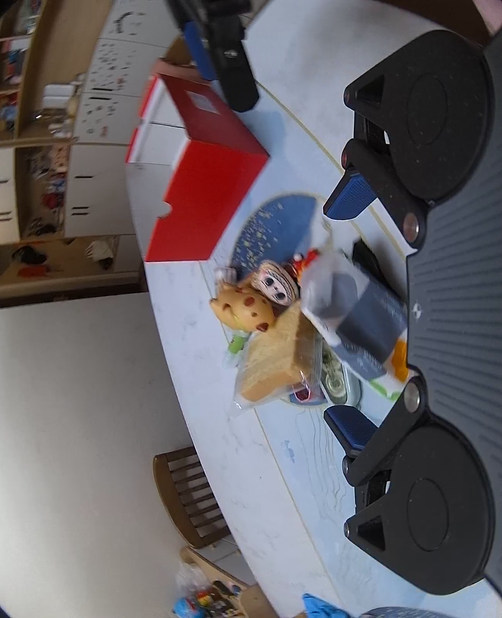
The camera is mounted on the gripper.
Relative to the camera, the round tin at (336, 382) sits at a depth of 10.6 in.
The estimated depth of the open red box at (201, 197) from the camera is 13.4 in.
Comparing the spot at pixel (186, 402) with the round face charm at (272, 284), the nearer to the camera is the round face charm at (272, 284).
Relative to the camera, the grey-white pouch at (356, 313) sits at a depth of 7.3 in.
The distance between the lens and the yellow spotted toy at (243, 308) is 12.1 in.
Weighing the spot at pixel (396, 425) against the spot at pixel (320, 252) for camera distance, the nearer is the spot at pixel (396, 425).
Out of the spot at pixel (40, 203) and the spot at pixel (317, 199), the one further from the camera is the spot at pixel (40, 203).
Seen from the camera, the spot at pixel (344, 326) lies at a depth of 7.2 in.
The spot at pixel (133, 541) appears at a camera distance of 33.2 in.
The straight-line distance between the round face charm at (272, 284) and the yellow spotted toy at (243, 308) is 1.6 in.
